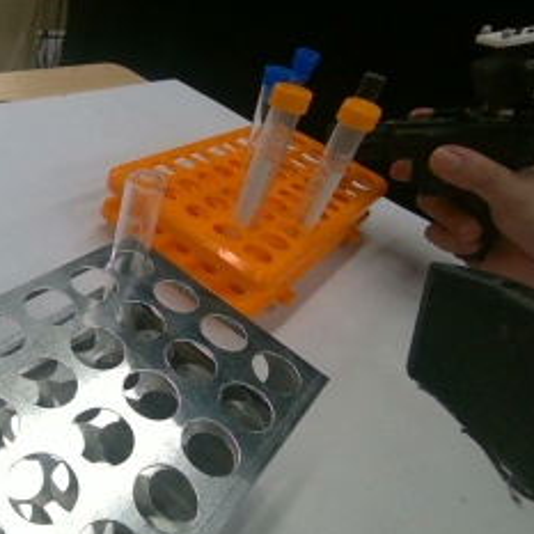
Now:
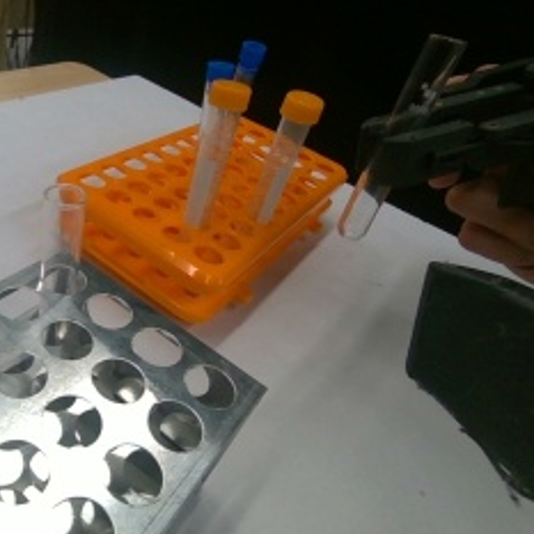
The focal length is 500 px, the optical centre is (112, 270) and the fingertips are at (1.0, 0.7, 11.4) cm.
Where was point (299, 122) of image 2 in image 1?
[354, 128]
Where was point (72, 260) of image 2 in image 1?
[136, 247]
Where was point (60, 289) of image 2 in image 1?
[127, 273]
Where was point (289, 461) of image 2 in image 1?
[333, 458]
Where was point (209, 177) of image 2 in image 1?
[263, 178]
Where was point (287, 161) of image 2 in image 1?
[335, 168]
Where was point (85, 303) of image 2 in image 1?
[153, 288]
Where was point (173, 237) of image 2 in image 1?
[222, 234]
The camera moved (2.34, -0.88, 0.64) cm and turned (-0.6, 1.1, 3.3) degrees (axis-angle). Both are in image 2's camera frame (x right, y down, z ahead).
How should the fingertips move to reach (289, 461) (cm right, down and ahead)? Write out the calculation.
Same point in image 1: (333, 458)
Lens distortion: small
Without the rotation = (333, 458) rotated by (0.6, -1.1, -3.3) degrees = (331, 438)
Parallax in x = 331 - 289 = 42 px
Pixels from centre = 331 - 112 = 219 px
Depth = (focal length * move right - pixels from centre * move ahead) / parallax = (500 * 2.34 - 219 * 0.64) / 42 = (1170 - 140.16) / 42 = 1029.84 / 42 = 24.5 cm
Right of the camera ~ 8.8 cm
Down from the camera ~ 9.5 cm
From the fingertips = (right, down, depth) - fingertips = (8.8, 9.5, 24.5) - (1.0, 0.7, 11.4) = (7.8, 8.8, 13.1) cm
Between the fingers? no
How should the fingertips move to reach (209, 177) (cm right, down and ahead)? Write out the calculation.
Same point in image 1: (263, 178)
Lens distortion: small
Without the rotation = (263, 178) rotated by (0.6, -1.1, -3.3) degrees = (247, 165)
Parallax in x = 247 - 209 = 38 px
Pixels from centre = 247 - 112 = 135 px
Depth = (focal length * move right - pixels from centre * move ahead) / parallax = (500 * 2.34 - 135 * 0.64) / 38 = (1170 - 86.4) / 38 = 1083.6 / 38 = 28.5 cm
Right of the camera = (x - centre x) * depth / focal length = (209 - 112) * 28.5 / 500 = 5.5 cm
Down from the camera = (y - centre y) * depth / focal length = (177 - 270) * 28.5 / 500 = -5.3 cm
From the fingertips = (right, down, depth) - fingertips = (5.5, -5.3, 28.5) - (1.0, 0.7, 11.4) = (4.5, -6.0, 17.1) cm
Between the fingers? no
